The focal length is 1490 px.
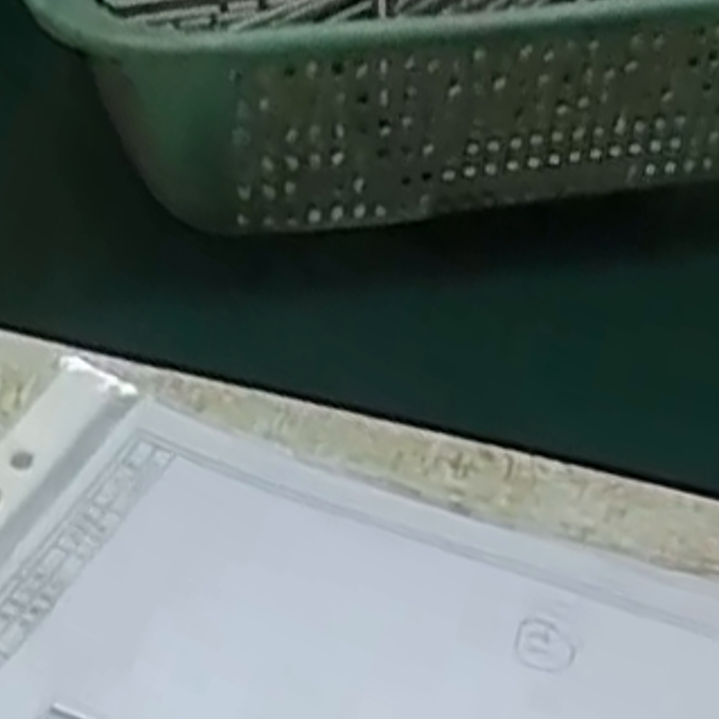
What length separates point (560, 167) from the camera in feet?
1.378

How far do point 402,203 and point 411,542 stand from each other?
0.417ft

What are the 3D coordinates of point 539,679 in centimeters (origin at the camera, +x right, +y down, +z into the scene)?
(3.6, 6.4, 29.1)

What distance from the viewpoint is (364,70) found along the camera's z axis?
1.235 feet

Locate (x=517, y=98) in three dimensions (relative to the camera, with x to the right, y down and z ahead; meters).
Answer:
(0.042, -0.068, 0.395)

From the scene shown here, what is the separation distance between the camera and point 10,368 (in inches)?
14.61

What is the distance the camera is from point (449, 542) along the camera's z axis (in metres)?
0.320

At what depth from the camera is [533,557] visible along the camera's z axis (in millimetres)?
318

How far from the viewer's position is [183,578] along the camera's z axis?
31.0 cm

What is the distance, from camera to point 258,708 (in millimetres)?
282

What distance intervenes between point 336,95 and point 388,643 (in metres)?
0.149

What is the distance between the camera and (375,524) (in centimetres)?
32.4

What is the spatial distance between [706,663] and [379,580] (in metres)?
0.069

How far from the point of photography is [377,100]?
383 millimetres

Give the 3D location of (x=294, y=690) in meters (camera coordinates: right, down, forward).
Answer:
(-0.013, 0.064, 0.286)

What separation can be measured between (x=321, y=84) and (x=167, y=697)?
16.2 cm

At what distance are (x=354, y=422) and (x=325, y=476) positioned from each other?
21mm

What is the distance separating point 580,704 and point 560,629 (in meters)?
0.019
